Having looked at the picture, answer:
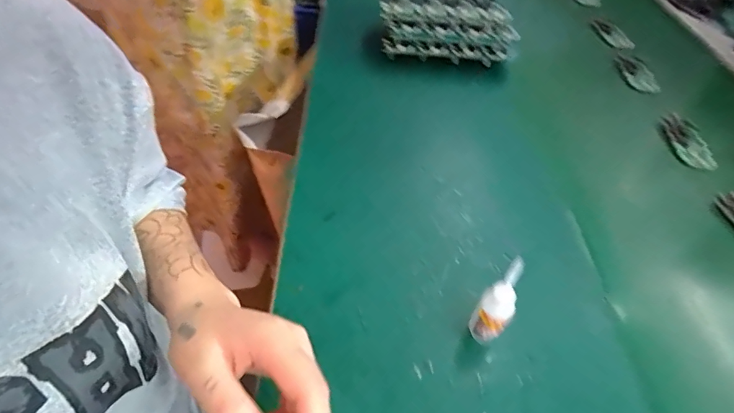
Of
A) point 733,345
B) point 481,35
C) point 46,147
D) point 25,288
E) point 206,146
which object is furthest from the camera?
point 206,146

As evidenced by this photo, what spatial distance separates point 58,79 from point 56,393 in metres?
0.17

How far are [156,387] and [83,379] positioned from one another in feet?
0.27

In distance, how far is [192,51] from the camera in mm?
637

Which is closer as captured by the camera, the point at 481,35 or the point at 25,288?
the point at 25,288

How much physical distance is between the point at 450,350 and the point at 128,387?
23.5cm

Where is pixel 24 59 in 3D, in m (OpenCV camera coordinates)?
(-0.166, -0.071, 0.208)

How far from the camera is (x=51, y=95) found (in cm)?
22.3

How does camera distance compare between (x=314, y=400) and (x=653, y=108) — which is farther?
(x=653, y=108)

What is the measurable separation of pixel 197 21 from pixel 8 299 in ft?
1.74

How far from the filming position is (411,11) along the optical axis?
62.2 centimetres

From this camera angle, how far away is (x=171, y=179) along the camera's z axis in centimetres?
42.1

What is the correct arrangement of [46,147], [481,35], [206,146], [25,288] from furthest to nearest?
[206,146]
[481,35]
[46,147]
[25,288]

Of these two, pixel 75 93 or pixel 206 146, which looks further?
pixel 206 146

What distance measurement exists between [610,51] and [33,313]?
856 millimetres

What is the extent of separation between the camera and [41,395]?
8.66 inches

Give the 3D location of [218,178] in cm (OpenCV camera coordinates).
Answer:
(-28.5, -5.4, 82.5)

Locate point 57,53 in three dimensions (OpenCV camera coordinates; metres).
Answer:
(-0.162, -0.080, 0.225)

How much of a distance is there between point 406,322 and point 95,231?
24.1 cm

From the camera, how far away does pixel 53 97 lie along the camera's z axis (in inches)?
8.84

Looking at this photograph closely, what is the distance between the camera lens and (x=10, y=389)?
0.668 feet

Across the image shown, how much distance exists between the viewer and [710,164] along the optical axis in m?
0.53

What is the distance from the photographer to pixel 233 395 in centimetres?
22.2
